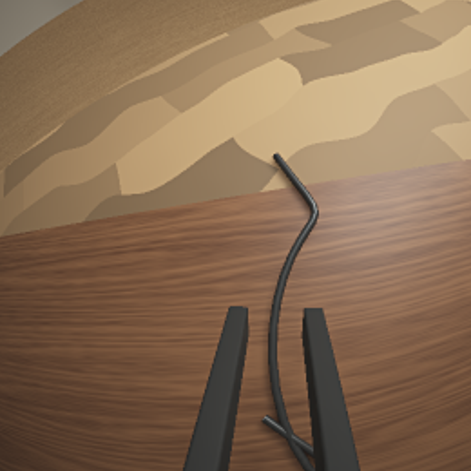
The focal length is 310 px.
Query: What distance along the pointing axis separates the jaws from pixel x=259, y=464? Round it.
Result: 1 inch or so.
Query: What is the projected distance from the fingertips to pixel x=265, y=413 along the approach direction? Round it.
Result: 2 inches ahead.
Query: In the wrist view, how should the gripper be shifted to sit in line with pixel x=259, y=464? Round it.
Result: Correction is 0 inches left and 5 inches down.
